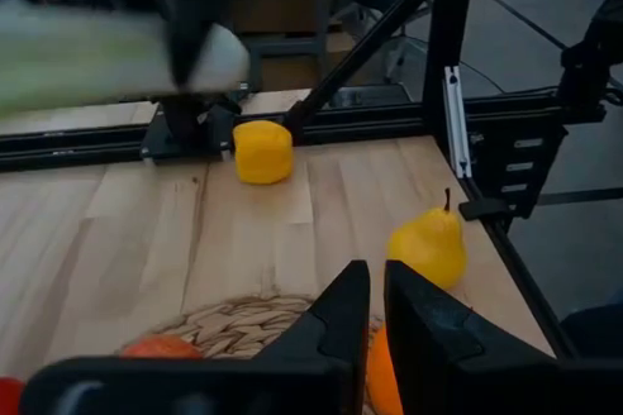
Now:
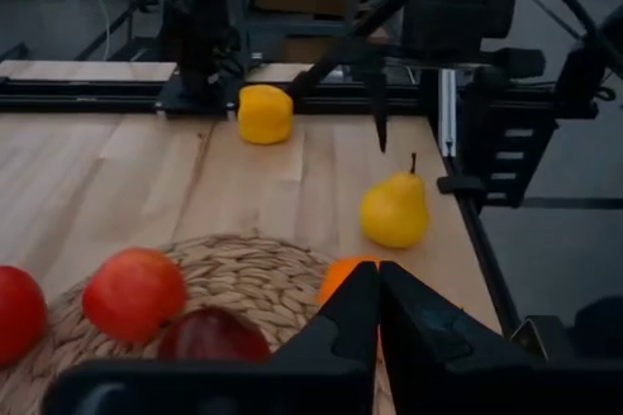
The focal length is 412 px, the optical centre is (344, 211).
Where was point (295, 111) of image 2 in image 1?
[294, 144]
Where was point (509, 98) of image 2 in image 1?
[514, 108]
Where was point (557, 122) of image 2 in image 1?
[566, 128]
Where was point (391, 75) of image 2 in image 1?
[388, 94]
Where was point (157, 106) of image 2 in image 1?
[144, 153]
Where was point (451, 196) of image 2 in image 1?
[477, 223]
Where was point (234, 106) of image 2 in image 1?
[229, 146]
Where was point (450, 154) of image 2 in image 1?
[465, 175]
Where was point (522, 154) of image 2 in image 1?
[532, 164]
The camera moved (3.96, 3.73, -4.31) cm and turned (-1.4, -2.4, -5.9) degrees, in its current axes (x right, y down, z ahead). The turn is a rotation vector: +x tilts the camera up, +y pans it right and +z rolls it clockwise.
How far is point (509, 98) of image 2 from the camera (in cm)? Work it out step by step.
In image 1: (514, 108)
Lens distortion: small
Without the rotation = (514, 108) rotated by (1.4, 2.4, 5.9) degrees = (546, 115)
Parallax in x = 546 − 509 = 37 px
Pixels from centre = 546 − 344 = 202 px
Depth = (focal length × move right − pixels from centre × move ahead) / parallax = (412 × 3.96 − 202 × (-4.31)) / 37 = (1631.52 − (-870.62)) / 37 = 2502.14 / 37 = 67.6 cm
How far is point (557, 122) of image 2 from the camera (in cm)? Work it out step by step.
In image 1: (566, 128)
Lens distortion: small
Without the rotation = (566, 128) rotated by (1.4, 2.4, 5.9) degrees = (598, 140)
Parallax in x = 598 − 557 = 41 px
Pixels from centre = 598 − 344 = 254 px
Depth = (focal length × move right − pixels from centre × move ahead) / parallax = (412 × 3.96 − 254 × (-4.31)) / 41 = (1631.52 − (-1094.74)) / 41 = 2726.26 / 41 = 66.5 cm
